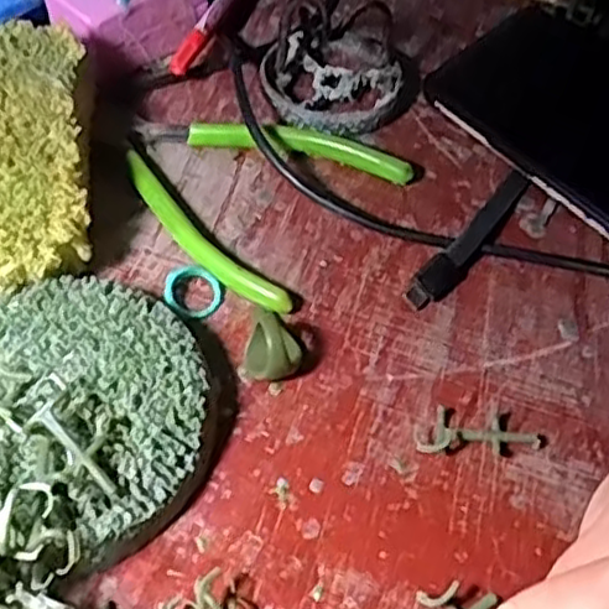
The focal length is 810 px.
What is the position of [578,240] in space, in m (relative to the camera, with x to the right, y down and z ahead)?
(0.116, -0.027, 0.340)

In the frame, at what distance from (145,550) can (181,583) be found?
0.052 feet

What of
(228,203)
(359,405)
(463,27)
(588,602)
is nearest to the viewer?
(588,602)

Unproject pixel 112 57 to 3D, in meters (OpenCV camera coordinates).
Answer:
(-0.091, -0.117, 0.382)

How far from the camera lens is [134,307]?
290 mm

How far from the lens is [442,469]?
27.8cm

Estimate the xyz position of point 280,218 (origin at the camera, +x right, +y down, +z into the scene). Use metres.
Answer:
(-0.010, -0.037, 0.347)

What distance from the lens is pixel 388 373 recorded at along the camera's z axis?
301 mm

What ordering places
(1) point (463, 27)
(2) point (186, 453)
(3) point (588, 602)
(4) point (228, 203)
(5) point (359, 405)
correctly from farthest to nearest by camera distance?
(1) point (463, 27)
(4) point (228, 203)
(5) point (359, 405)
(2) point (186, 453)
(3) point (588, 602)

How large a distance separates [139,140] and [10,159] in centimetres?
7.3

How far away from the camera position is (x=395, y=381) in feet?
0.980

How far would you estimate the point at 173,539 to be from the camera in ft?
0.864

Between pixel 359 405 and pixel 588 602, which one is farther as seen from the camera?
pixel 359 405

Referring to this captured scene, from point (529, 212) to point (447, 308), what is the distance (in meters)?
0.068

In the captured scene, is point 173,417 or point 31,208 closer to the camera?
point 173,417

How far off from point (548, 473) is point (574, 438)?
17 millimetres

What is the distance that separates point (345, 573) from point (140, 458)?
7.4 centimetres

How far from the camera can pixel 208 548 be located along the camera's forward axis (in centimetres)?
26.2

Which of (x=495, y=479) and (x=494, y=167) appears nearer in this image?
(x=495, y=479)

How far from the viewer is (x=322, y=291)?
0.324m

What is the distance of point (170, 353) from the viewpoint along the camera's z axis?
0.280 m

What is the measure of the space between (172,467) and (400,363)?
0.306 ft

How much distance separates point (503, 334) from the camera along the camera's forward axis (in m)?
0.312
